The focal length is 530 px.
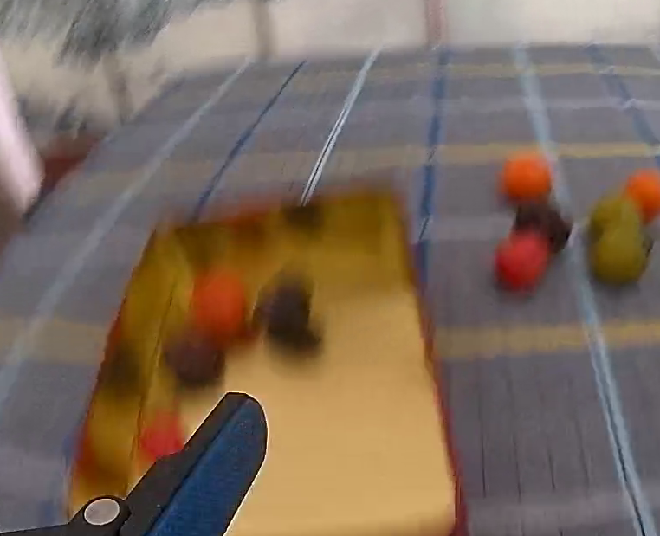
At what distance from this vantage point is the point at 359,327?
32.4 centimetres

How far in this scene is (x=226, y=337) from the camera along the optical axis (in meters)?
0.342

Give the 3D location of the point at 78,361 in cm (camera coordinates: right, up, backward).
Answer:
(-18.6, -6.6, -35.2)

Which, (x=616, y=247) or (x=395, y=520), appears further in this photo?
(x=616, y=247)

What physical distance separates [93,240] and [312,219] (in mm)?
241

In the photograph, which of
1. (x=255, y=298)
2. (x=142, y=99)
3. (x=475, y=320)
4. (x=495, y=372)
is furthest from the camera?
(x=142, y=99)

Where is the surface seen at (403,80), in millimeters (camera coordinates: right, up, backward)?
(82, 228, -620)

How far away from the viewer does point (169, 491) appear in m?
0.082

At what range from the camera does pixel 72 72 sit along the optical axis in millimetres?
1438

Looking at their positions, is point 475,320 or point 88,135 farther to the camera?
point 88,135

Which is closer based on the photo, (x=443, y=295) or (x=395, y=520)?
(x=395, y=520)

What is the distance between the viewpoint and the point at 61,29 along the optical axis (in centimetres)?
134.5

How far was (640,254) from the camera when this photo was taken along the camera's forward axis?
283 millimetres

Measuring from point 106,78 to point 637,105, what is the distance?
56.65 inches

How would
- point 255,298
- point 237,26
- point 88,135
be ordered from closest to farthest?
point 255,298
point 237,26
point 88,135

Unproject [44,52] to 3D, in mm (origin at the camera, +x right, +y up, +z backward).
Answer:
(-940, 629, -1404)

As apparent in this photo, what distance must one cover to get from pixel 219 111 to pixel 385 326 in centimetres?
43.7

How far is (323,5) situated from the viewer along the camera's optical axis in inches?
43.93

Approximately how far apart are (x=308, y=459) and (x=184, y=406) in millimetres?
89

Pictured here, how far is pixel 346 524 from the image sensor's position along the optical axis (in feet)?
0.756

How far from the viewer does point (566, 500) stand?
210mm

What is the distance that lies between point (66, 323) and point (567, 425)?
0.363m

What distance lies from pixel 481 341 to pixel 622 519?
130 millimetres
